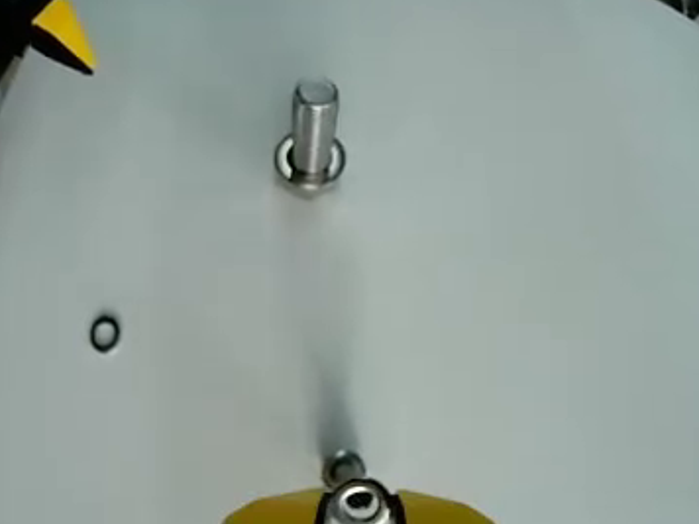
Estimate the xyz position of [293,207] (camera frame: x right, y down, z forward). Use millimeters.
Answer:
(-29, -29, 214)

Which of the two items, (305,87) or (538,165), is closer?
(305,87)

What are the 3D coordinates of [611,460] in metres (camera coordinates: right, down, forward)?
(0.153, 0.109, 0.187)

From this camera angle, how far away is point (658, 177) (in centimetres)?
26.7

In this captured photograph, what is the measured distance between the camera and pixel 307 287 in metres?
0.200

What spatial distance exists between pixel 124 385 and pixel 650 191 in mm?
371

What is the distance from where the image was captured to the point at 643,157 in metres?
0.271

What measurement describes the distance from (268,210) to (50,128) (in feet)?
0.564

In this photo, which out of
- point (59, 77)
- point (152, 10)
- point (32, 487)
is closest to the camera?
point (32, 487)

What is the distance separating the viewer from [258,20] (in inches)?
10.40

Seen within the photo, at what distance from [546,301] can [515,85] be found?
0.163 metres

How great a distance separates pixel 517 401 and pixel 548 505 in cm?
6.2

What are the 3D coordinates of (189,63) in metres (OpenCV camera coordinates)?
(-0.105, -0.136, 0.244)

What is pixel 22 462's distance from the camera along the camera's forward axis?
0.150 meters

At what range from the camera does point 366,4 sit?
28.3cm

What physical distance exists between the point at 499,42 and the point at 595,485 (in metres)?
0.321

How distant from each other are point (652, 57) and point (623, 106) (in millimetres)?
154

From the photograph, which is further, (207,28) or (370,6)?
(370,6)

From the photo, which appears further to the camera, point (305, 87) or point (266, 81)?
point (266, 81)

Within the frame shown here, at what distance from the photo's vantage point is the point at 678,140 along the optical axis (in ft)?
0.962

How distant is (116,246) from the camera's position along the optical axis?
7.72 inches

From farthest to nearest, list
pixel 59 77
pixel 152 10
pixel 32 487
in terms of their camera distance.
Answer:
pixel 152 10 > pixel 59 77 > pixel 32 487

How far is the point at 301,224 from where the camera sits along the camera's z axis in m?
0.211
